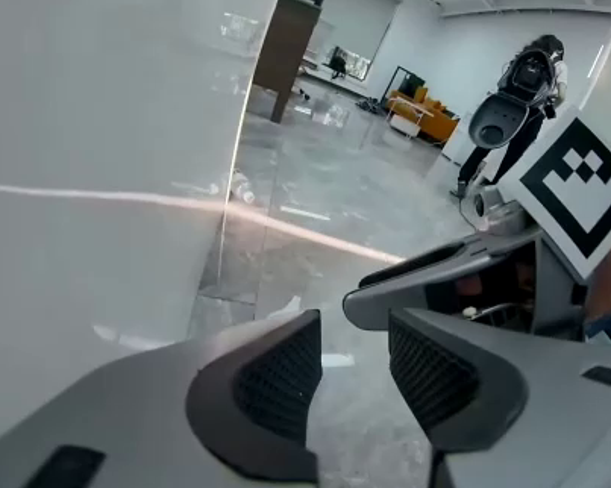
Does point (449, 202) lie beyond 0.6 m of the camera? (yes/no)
yes
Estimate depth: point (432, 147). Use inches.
approx. 107.6 in
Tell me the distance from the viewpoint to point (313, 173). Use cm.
approx. 98.7 cm
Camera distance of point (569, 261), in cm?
approx. 6.4 cm
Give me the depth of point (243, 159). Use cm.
approx. 89.1 cm
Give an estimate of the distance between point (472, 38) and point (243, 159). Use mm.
approx. 4325 mm
